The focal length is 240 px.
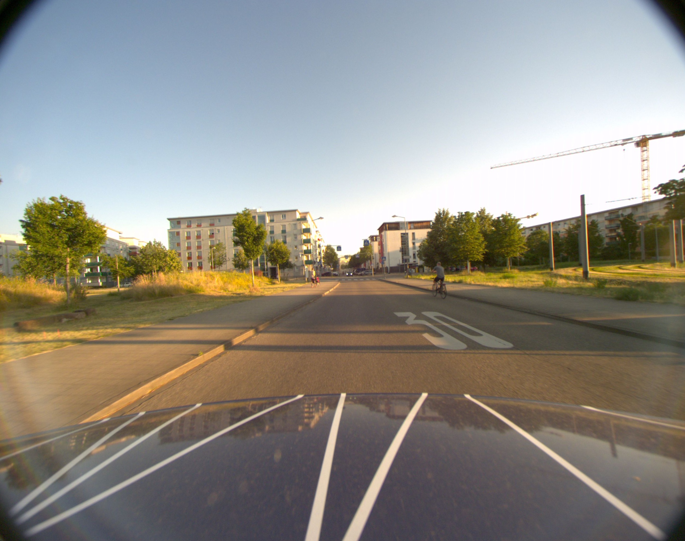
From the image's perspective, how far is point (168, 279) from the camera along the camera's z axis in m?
16.3

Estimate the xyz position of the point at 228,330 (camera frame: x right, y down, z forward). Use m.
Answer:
(-3.17, 1.57, 6.60)

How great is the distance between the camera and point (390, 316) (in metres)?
8.11

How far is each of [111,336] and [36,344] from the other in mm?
1396

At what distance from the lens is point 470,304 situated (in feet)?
33.7

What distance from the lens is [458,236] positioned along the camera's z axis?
30.3 m

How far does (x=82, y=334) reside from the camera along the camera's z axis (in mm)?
6685

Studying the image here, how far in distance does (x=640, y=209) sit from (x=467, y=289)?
10358cm

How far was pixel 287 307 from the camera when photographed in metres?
10.2

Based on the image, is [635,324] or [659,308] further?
[659,308]

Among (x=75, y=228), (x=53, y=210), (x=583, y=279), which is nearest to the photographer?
(x=53, y=210)

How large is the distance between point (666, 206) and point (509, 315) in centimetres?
742

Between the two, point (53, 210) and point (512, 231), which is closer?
point (53, 210)

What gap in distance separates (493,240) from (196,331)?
127ft

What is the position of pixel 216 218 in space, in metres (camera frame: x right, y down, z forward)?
(-35.09, -14.96, 66.03)

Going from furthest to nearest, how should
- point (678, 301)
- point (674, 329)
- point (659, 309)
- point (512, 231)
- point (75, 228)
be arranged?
point (512, 231) → point (75, 228) → point (678, 301) → point (659, 309) → point (674, 329)

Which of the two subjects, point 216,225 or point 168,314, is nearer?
point 168,314

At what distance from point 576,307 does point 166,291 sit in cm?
1881

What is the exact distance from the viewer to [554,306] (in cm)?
836

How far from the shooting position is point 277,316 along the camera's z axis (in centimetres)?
836

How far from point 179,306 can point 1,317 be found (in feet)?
25.6

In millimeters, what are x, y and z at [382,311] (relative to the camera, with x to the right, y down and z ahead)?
(1432, 1451, 9028)

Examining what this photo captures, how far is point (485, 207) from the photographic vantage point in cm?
4310
